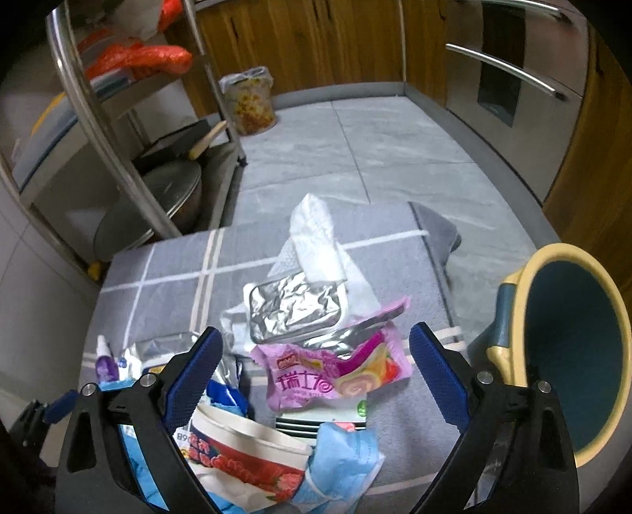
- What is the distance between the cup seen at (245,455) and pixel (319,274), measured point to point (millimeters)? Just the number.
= 154
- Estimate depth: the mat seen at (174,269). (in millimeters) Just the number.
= 296
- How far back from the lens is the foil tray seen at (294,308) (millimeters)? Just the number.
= 197
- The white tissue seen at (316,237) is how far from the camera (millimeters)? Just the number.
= 224
